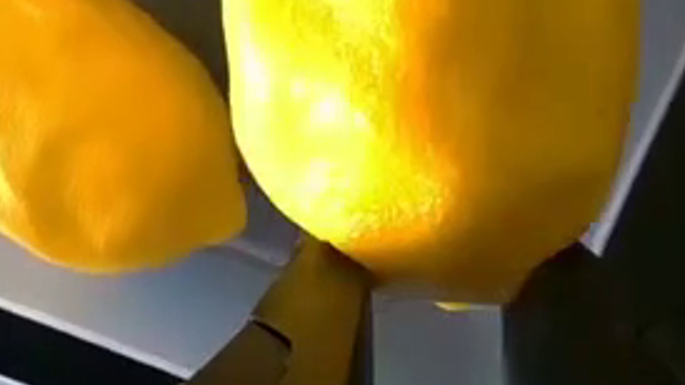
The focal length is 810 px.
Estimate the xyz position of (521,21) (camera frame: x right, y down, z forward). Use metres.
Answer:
(0.017, -0.017, 0.077)

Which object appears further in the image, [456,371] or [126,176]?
[456,371]

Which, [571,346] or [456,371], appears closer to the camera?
[571,346]

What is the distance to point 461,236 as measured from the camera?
3.28 inches

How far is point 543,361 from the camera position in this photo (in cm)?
8.4

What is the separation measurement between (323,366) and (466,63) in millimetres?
30

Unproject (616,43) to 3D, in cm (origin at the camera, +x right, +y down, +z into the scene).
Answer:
(2.9, -1.6, 8.3)

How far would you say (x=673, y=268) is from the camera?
0.623 ft

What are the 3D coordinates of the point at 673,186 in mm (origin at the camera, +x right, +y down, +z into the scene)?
(76, -2, 185)

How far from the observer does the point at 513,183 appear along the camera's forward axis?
0.082 meters

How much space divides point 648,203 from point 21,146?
135mm

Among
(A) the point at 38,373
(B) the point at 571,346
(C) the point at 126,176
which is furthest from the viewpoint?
(A) the point at 38,373

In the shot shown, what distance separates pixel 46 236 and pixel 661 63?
133mm

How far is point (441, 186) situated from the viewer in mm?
79

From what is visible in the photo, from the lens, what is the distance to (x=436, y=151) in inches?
3.06

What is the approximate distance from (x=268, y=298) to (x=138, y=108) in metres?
0.069

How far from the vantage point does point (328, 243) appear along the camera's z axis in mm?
92

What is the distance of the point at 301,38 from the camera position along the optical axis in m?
0.081

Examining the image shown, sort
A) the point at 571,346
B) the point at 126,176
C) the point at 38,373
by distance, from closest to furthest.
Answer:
the point at 571,346
the point at 126,176
the point at 38,373

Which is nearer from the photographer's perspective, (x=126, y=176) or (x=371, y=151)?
(x=371, y=151)

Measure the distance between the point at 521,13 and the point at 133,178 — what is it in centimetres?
8.3

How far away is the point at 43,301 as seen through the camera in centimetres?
19.0
